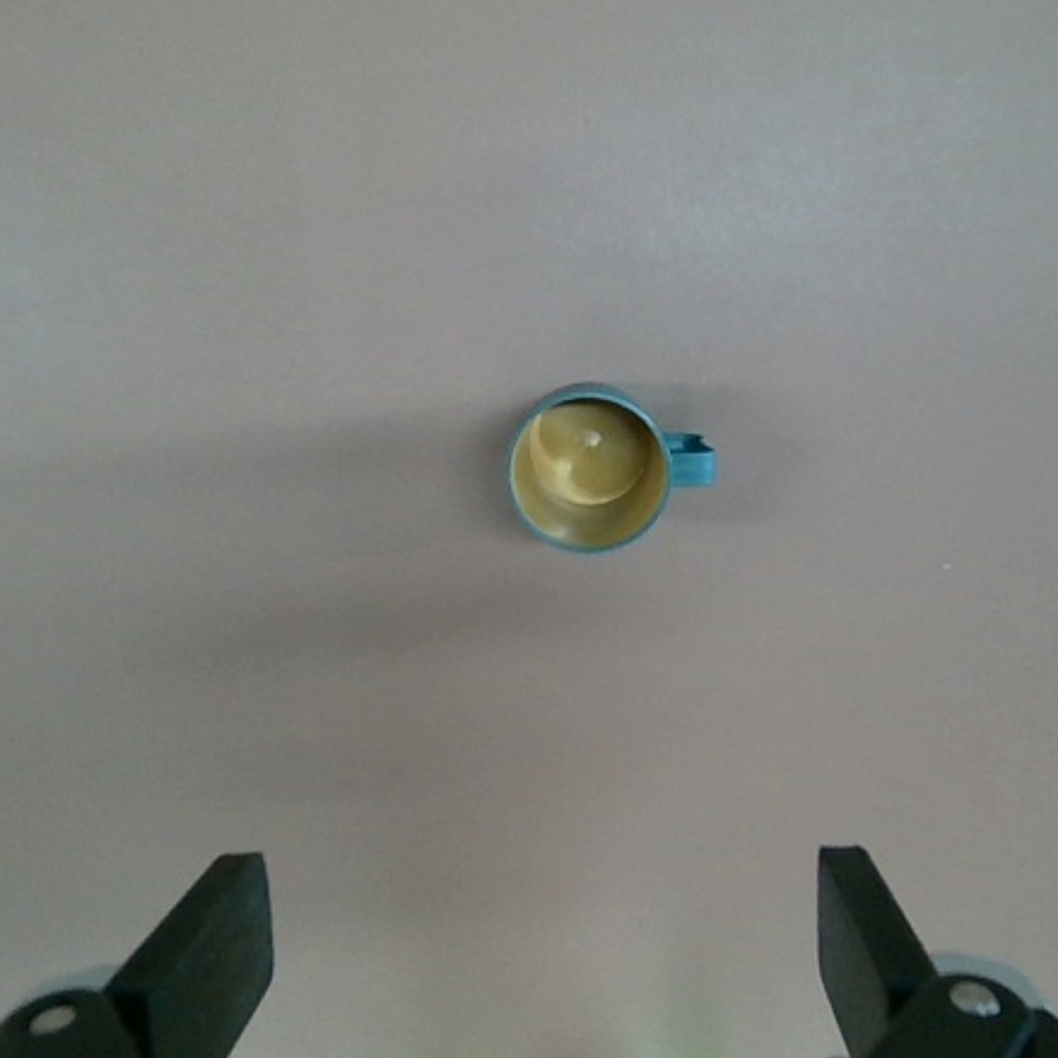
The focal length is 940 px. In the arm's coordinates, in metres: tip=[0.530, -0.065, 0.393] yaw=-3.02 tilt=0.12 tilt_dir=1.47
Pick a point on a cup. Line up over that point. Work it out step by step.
Cup: at (596, 468)
Spot straight below the gripper: (598, 473)
Error right in the picture: about -0.002 m
Error up in the picture: about 0.003 m
Picture right, in the arm's axes = (cos(yaw), sin(yaw)) = (cos(-3.02), sin(-3.02)) = (-0.993, -0.121)
Picture up, in the arm's axes = (-sin(yaw), cos(yaw)) = (0.121, -0.993)
Move = error right * picture right + error up * picture up = -0.002 * (-0.993, -0.121) + 0.003 * (0.121, -0.993) = (0.002, -0.003) m
New position = tip + move = (0.530, -0.065) + (0.002, -0.003) = (0.532, -0.068) m
Distance to move = sqrt(0.002^2 + (-0.003)^2) = 0.004 m
Lined up before moving (within 0.02 m)? 0.004 < 0.02, so yes
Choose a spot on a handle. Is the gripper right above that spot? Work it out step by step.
Handle: at (692, 461)
Spot straight below the gripper: (598, 473)
Error right in the picture: about 0.052 m
Error up in the picture: about 0.012 m
Picture right, in the arm's axes = (cos(yaw), sin(yaw)) = (cos(-3.02), sin(-3.02)) = (-0.993, -0.121)
Picture up, in the arm's axes = (-sin(yaw), cos(yaw)) = (0.121, -0.993)
Move = error right * picture right + error up * picture up = 0.052 * (-0.993, -0.121) + 0.012 * (0.121, -0.993) = (-0.050, -0.018) m
New position = tip + move = (0.530, -0.065) + (-0.050, -0.018) = (0.480, -0.083) m
Distance to move = sqrt((-0.050)^2 + (-0.018)^2) = 0.053 m
Lined up (within 0.02 m)? 0.053 >= 0.02, so no
